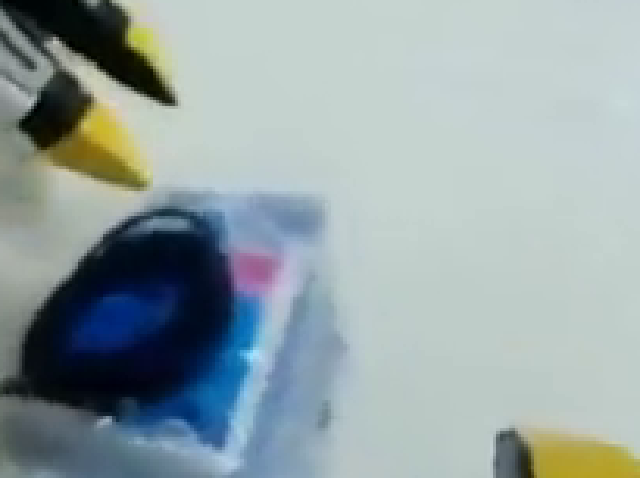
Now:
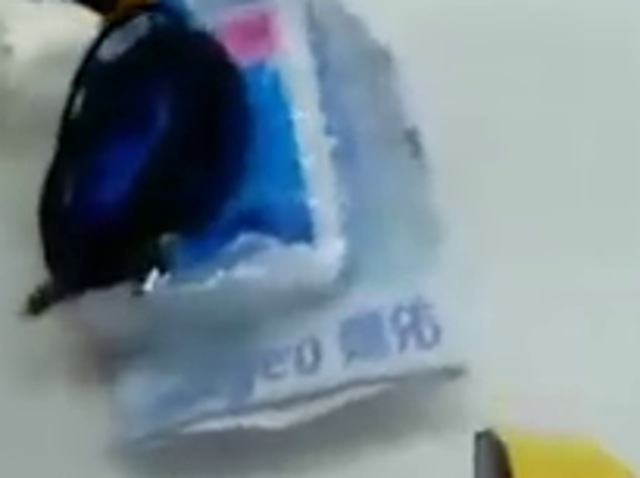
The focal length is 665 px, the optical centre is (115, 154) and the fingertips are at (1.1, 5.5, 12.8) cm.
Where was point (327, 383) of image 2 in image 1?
out of view
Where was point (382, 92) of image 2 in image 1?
[324, 366]
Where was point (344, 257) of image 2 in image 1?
[235, 469]
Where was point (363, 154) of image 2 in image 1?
[285, 404]
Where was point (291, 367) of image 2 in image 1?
out of view
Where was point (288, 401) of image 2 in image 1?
out of view
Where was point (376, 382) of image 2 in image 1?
out of view
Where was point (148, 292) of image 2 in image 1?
[97, 427]
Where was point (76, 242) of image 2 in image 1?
[55, 361]
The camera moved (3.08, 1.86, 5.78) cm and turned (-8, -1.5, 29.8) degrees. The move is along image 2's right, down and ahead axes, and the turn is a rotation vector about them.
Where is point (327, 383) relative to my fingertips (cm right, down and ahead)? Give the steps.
Match in image 1: out of view, so can't triangulate
Estimated depth ≈ 16.1 cm
Right of the camera ≈ 5.5 cm
Down from the camera ≈ 6.0 cm
Offset = (right, down, depth) - fingertips = (5.5, 6.0, 16.1) - (1.1, 5.5, 12.8) = (4.4, 0.5, 3.3) cm
Would closing now pinch that exact spot? no
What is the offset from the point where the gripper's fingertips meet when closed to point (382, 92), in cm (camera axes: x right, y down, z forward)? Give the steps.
Match in image 1: (324, 366)
Lens distortion: too large to triangulate
Estimated depth ≈ 21.9 cm
Right of the camera ≈ 9.3 cm
Down from the camera ≈ -2.2 cm
Offset = (right, down, depth) - fingertips = (9.3, -2.2, 21.9) - (1.1, 5.5, 12.8) = (8.2, -7.7, 9.1) cm
Would closing now pinch that exact spot? no
